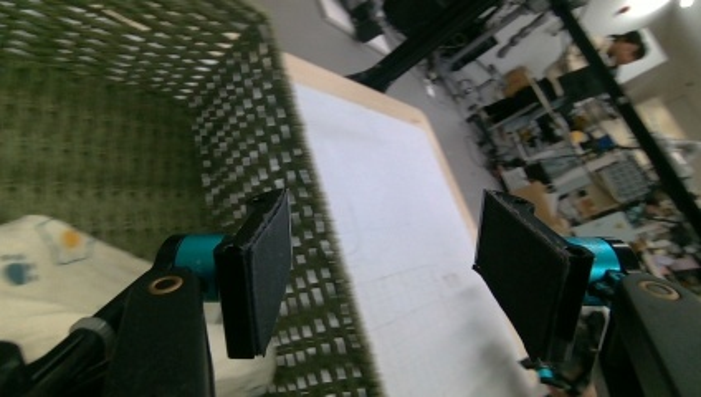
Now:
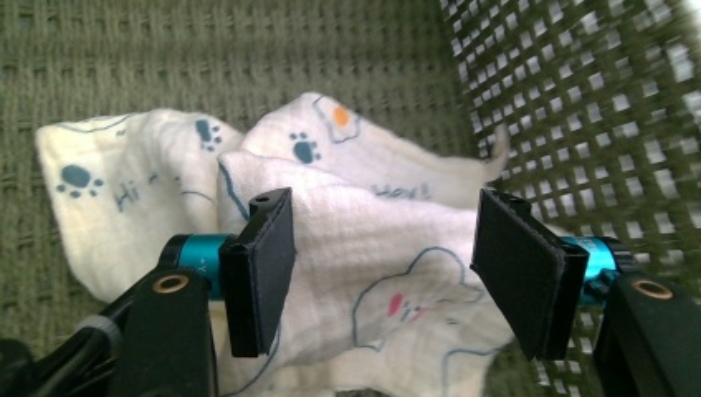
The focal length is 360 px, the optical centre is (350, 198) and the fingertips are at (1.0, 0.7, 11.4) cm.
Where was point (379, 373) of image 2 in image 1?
out of view
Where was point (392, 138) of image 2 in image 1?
[130, 258]
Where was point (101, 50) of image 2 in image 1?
out of view
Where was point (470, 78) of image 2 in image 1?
[215, 205]
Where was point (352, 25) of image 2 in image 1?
[102, 152]
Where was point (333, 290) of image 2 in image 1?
out of view
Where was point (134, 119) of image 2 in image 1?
out of view
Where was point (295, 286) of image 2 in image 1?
out of view
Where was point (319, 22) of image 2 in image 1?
[64, 146]
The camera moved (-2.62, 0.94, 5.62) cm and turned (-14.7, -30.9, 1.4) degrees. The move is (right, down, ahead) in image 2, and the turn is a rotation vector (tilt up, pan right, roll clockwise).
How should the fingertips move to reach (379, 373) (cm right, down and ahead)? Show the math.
In image 1: out of view, so can't triangulate
Depth by eye: about 16.2 cm
Right of the camera = (x - centre x) * depth / focal length = (379 - 350) * 16.2 / 360 = 1.3 cm
Down from the camera = (y - centre y) * depth / focal length = (373 - 198) * 16.2 / 360 = 7.9 cm
From the fingertips = (right, down, depth) - fingertips = (1.3, 7.9, 16.2) - (1.0, 0.7, 11.4) = (0.3, 7.2, 4.8) cm
Is that point where the fingertips would close? no
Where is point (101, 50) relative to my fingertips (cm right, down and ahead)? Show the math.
In image 1: out of view, so can't triangulate
Depth by eye: about 17.0 cm
Right of the camera: about -11.9 cm
Down from the camera: about -7.1 cm
From the fingertips = (right, down, depth) - fingertips = (-11.9, -7.1, 17.0) - (1.0, 0.7, 11.4) = (-12.9, -7.8, 5.6) cm
Is that point where the fingertips would close? no
